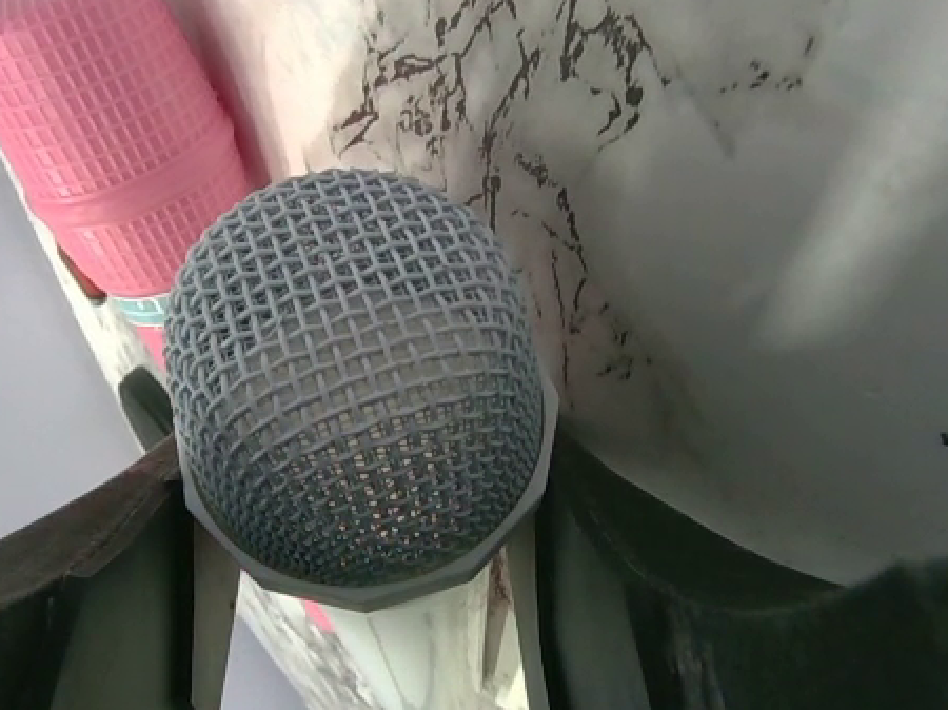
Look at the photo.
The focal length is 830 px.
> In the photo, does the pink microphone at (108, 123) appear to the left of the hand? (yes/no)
yes
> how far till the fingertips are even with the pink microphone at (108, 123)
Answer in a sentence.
Looking down the gripper's axis, the fingertips are behind the pink microphone at (108, 123) by 1.8 in.
